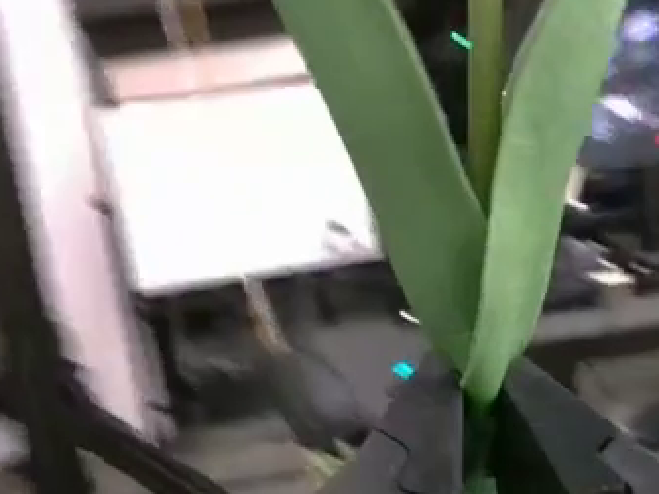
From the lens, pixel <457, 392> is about 8 cm away.
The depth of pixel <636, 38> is 96 cm.
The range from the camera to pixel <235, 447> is 345 cm.
